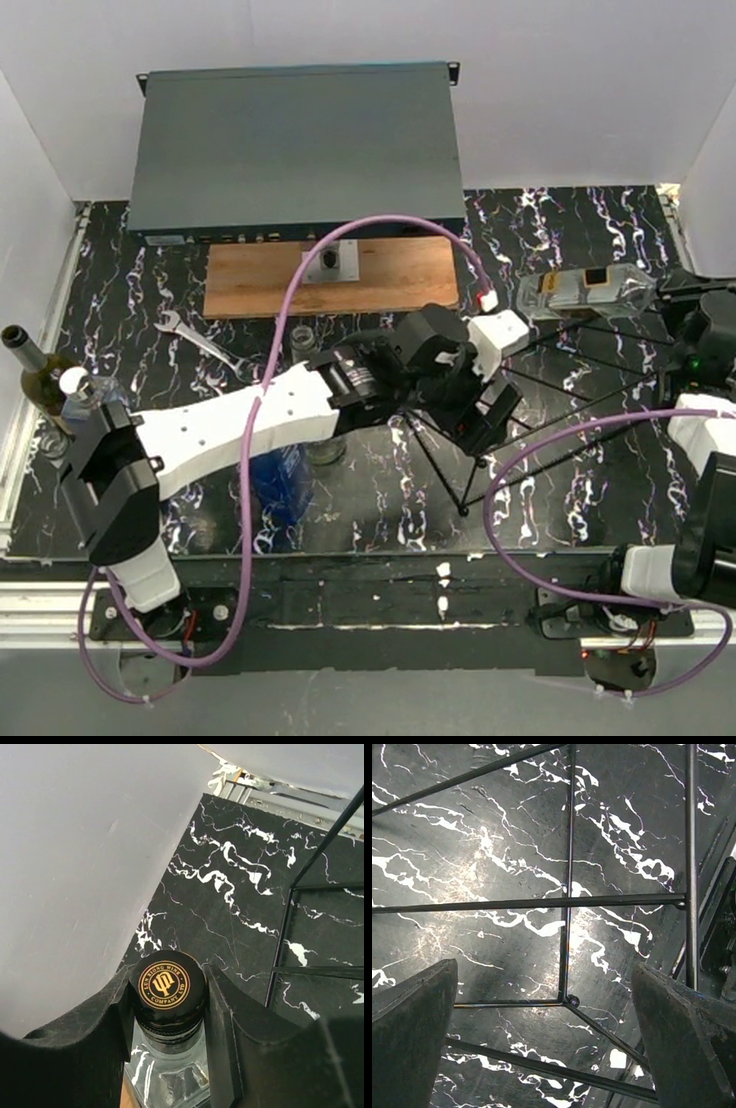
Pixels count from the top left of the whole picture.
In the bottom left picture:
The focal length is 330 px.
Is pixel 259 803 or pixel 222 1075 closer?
pixel 222 1075

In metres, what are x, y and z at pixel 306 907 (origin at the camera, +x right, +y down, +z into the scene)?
(0.118, -0.017, 0.315)

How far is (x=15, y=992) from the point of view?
551 millimetres

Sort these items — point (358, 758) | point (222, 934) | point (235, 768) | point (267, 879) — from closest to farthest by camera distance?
1. point (358, 758)
2. point (267, 879)
3. point (222, 934)
4. point (235, 768)

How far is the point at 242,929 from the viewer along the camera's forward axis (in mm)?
375

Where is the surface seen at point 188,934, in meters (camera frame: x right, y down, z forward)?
(0.009, 0.011, 0.454)

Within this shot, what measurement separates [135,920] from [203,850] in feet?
0.598

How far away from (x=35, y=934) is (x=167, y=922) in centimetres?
21.6

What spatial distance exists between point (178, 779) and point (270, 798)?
155 millimetres

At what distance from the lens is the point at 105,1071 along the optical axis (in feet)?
0.256

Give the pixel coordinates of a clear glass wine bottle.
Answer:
(167,1066)

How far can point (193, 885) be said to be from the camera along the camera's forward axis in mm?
474

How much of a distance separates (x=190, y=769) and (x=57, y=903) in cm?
29.0

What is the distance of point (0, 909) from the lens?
0.484 m

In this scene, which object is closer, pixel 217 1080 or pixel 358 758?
pixel 217 1080

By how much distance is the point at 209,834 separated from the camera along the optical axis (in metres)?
0.475

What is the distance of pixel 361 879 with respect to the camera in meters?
0.278

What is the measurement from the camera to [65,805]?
45.1 centimetres
